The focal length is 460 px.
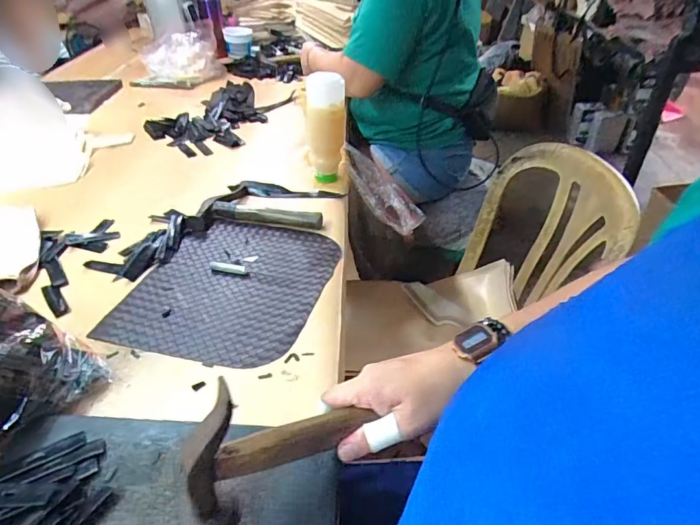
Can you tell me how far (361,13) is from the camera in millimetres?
936

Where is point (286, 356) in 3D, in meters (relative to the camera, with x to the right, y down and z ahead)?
(-0.070, 0.103, 0.500)

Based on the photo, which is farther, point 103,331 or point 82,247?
point 82,247

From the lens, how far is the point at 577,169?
83.9cm

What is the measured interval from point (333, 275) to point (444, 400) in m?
0.291

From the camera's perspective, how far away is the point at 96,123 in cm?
100.6

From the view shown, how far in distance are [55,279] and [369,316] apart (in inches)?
25.29

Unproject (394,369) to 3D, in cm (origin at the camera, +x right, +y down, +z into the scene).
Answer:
(3.6, 8.6, 36.8)

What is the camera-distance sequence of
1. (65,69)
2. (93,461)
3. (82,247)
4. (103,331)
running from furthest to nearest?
1. (65,69)
2. (82,247)
3. (103,331)
4. (93,461)

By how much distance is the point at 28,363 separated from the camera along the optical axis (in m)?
0.413

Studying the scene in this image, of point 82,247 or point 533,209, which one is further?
point 533,209

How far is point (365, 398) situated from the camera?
14.28 inches

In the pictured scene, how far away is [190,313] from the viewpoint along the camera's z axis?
1.841 feet

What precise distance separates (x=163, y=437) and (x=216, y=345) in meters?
0.130

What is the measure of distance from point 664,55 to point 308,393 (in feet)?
6.758

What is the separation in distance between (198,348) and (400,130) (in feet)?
2.351

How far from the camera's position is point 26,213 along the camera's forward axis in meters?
0.698

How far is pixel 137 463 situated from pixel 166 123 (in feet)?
2.745

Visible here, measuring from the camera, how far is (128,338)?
1.736ft

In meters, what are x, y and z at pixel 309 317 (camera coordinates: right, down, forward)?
(-0.049, 0.066, 0.548)

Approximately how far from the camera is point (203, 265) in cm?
63.1

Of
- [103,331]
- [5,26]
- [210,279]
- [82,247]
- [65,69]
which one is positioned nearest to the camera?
[103,331]
